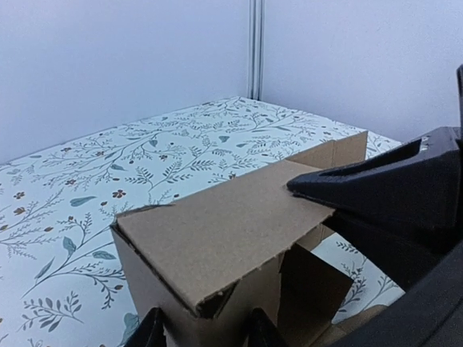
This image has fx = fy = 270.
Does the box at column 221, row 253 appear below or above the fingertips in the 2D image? above
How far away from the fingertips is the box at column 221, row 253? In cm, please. 3.1
